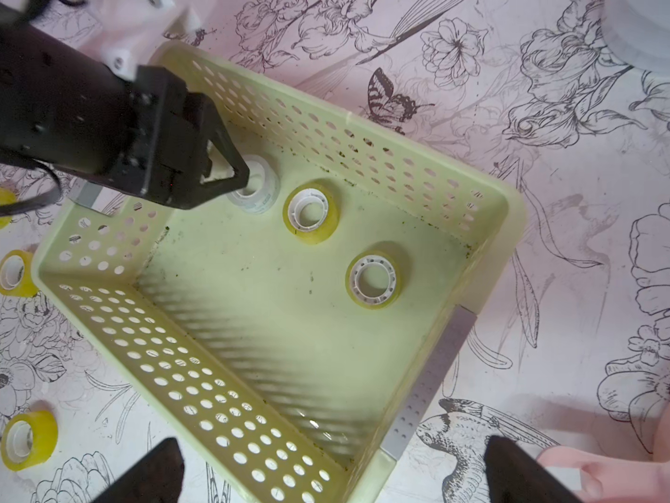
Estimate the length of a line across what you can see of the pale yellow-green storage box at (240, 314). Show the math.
Physical size ~ 20.9 cm
Edge pixels: (176, 428), (354, 114)
Size in pixels = sqrt((354 - 176)**2 + (428 - 114)**2) = 361 px
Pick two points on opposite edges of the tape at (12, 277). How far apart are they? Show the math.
Physical size ~ 4.8 cm
Edge pixels: (17, 250), (17, 296)
Size in pixels = 296 - 250 = 46 px
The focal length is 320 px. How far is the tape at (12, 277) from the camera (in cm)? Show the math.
Depth = focal length * physical size / size in pixels = 320 * 4.8 / 46 = 33.4 cm
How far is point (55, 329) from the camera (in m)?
0.342
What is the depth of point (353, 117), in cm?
19.6
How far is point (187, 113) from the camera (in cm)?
18.4
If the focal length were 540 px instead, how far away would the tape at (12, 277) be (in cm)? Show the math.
Depth = focal length * physical size / size in pixels = 540 * 4.8 / 46 = 56.3 cm
